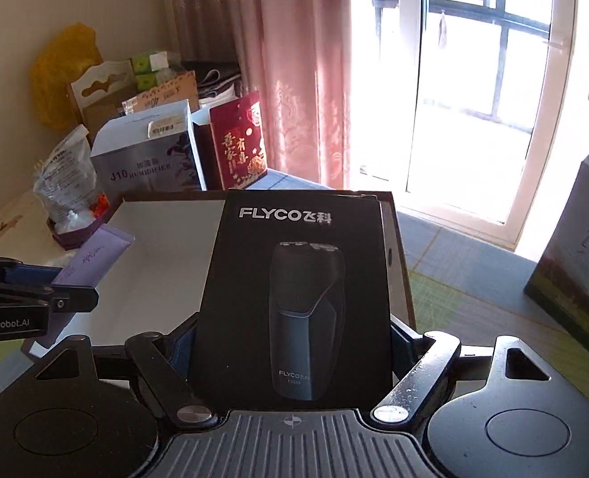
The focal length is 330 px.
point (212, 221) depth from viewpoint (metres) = 0.412
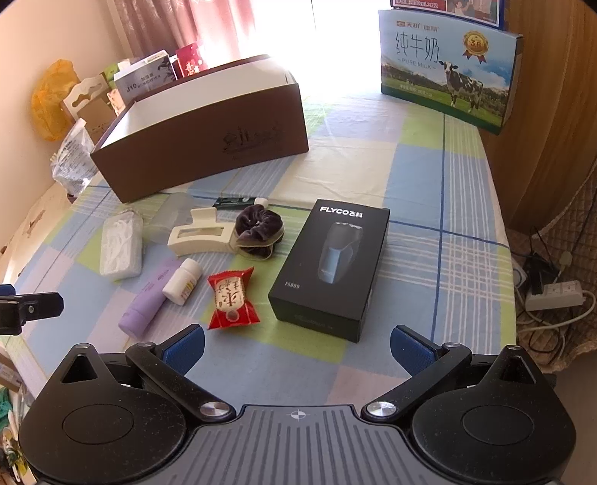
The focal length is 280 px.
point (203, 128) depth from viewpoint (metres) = 0.370
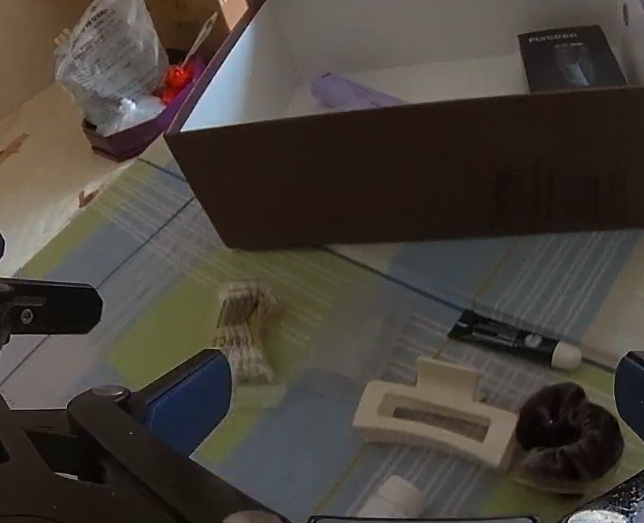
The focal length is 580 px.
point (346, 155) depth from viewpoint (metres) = 0.371
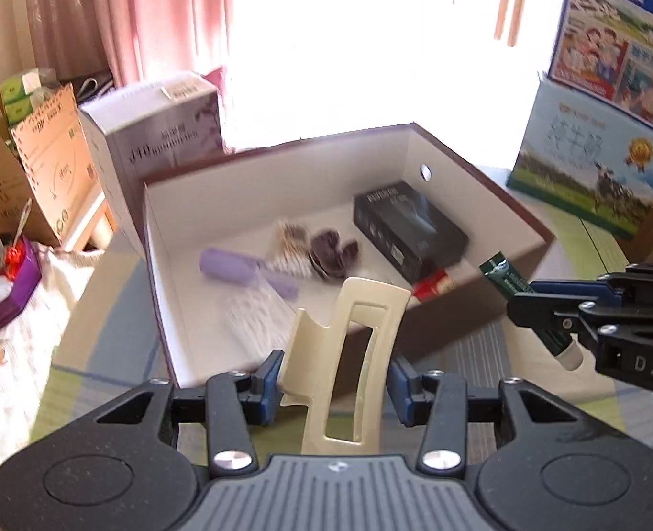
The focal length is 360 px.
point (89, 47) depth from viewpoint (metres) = 1.086
